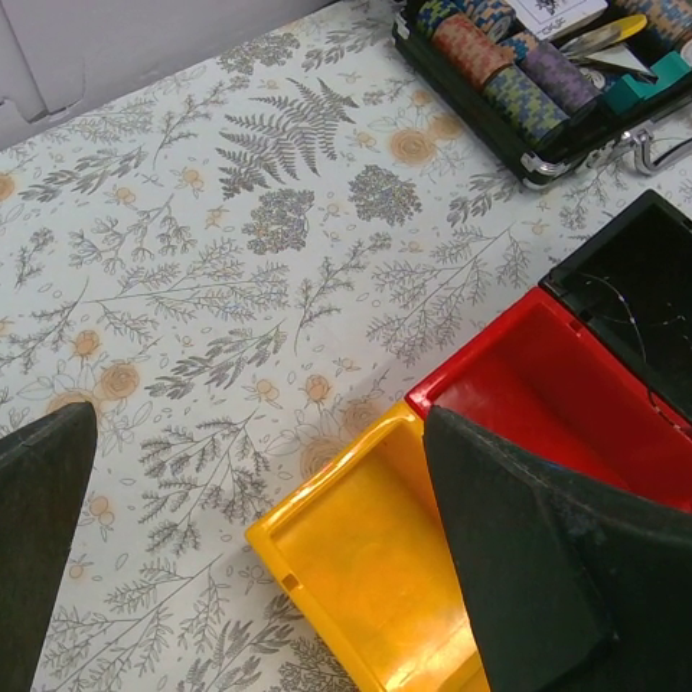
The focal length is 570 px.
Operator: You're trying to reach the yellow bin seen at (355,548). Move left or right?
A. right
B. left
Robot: A
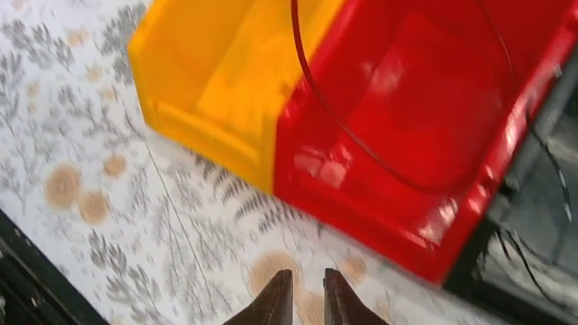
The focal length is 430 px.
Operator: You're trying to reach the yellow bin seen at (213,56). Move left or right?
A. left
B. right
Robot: A
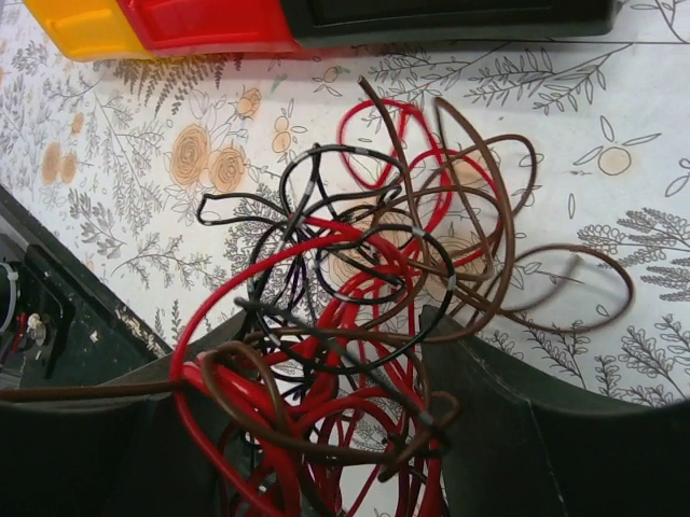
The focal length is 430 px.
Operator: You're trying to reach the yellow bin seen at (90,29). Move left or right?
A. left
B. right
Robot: A
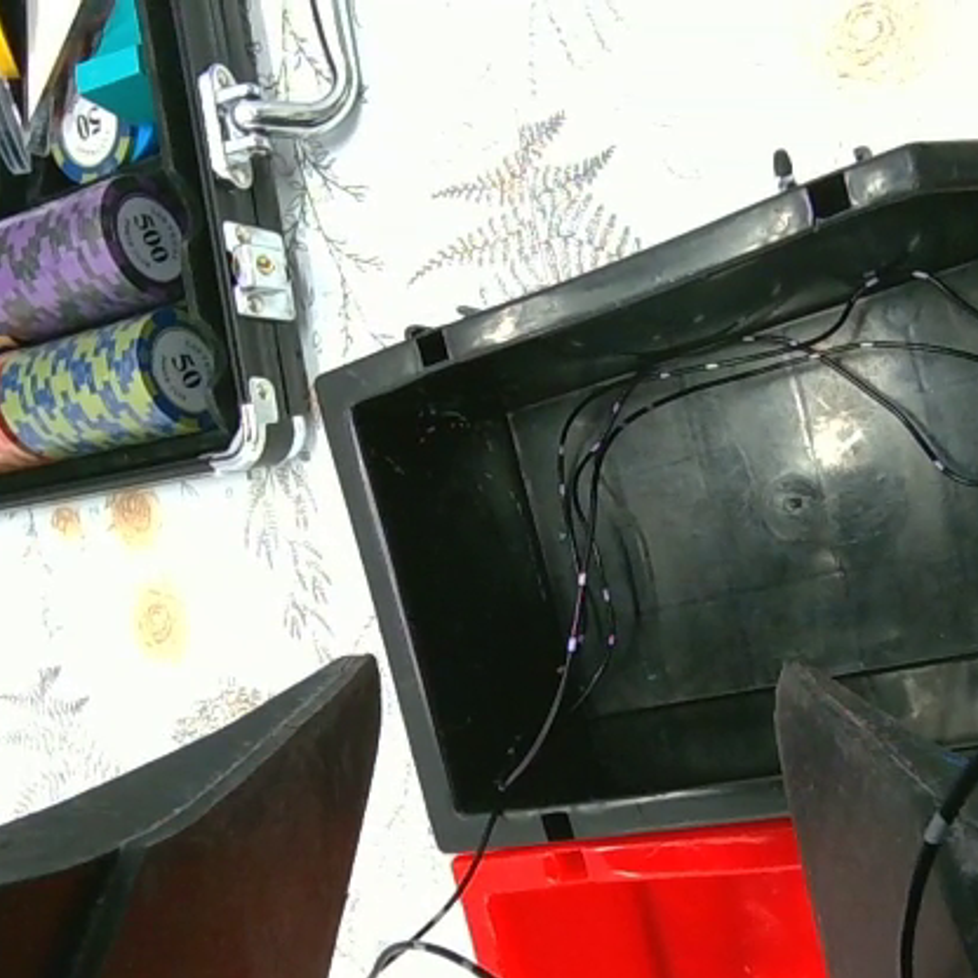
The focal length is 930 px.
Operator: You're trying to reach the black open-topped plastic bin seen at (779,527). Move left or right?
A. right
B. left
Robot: A
